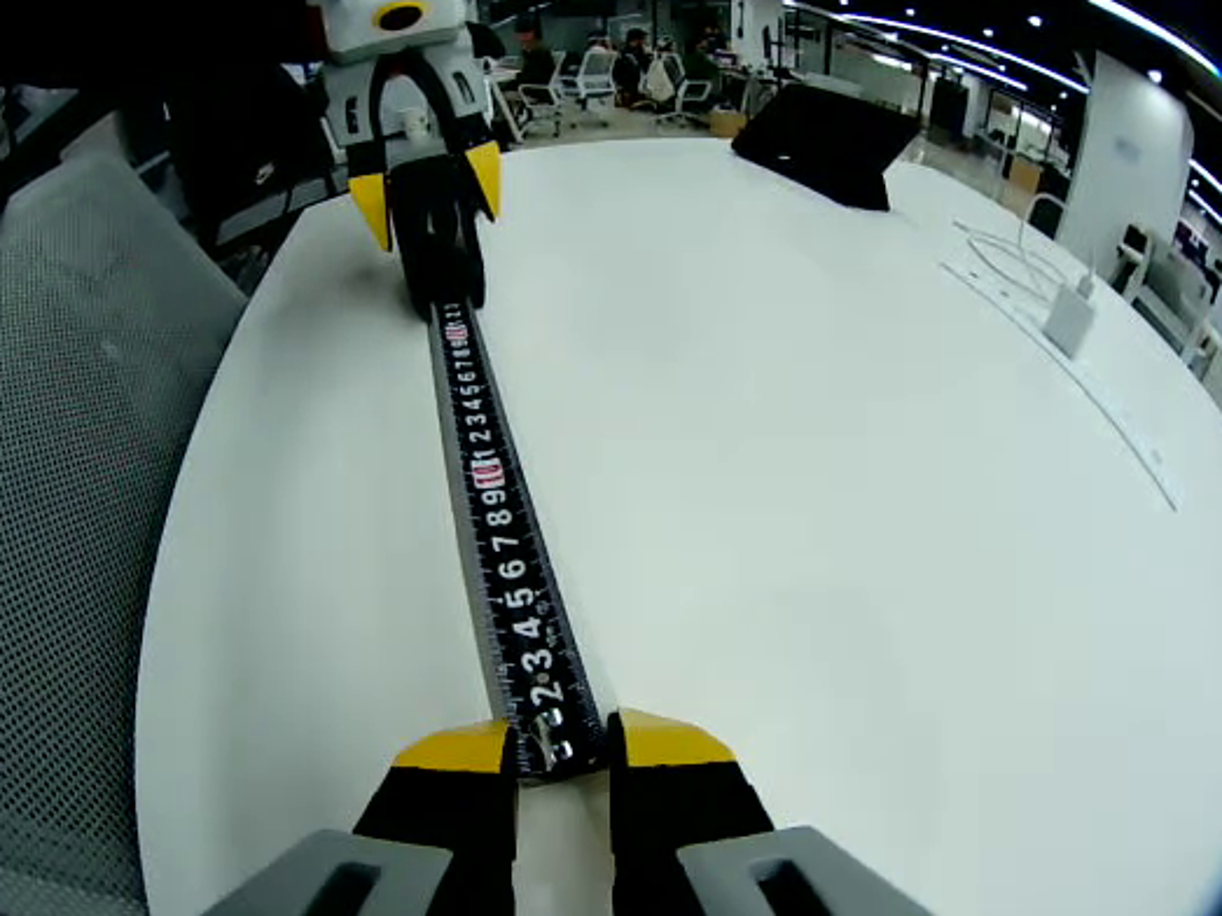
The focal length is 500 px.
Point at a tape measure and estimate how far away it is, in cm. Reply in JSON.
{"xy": [526, 648], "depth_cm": 13.3}
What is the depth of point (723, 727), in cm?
12.1
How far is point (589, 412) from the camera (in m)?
0.205
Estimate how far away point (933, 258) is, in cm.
31.4
